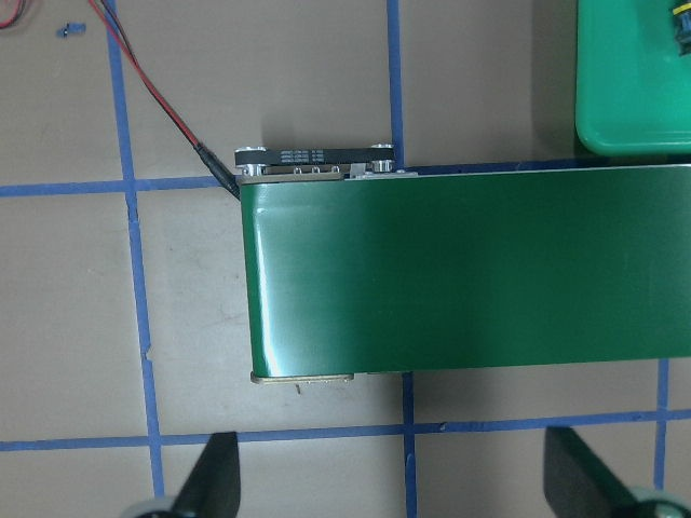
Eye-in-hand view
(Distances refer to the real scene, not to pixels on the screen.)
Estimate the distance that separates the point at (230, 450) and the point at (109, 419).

That's roughly 39.4 centimeters.

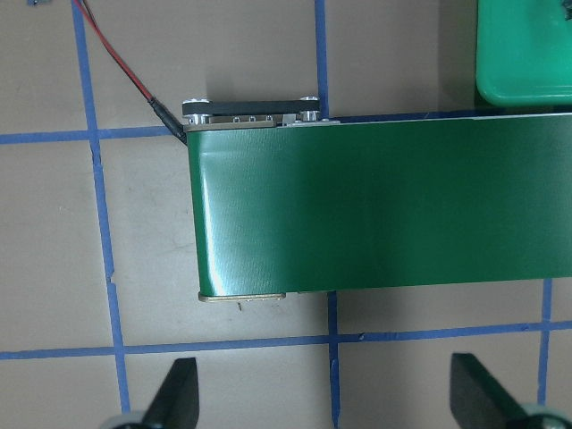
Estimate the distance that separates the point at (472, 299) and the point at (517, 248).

That's roughly 10.4 centimeters.

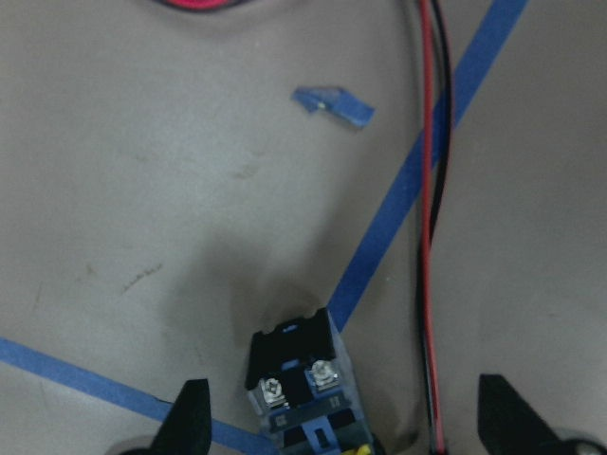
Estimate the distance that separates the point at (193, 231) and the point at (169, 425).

That's roughly 6.3 centimeters.

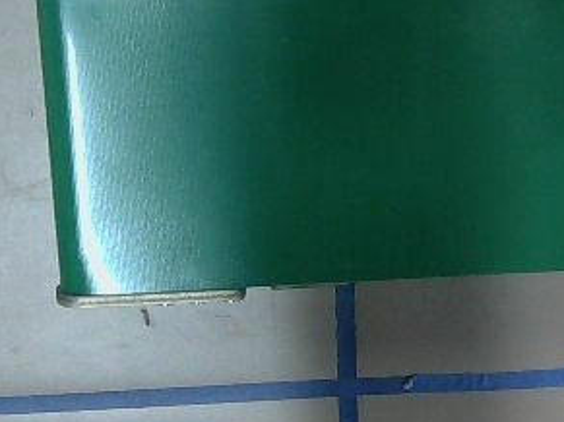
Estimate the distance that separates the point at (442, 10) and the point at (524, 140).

That's roughly 6.4 centimeters.

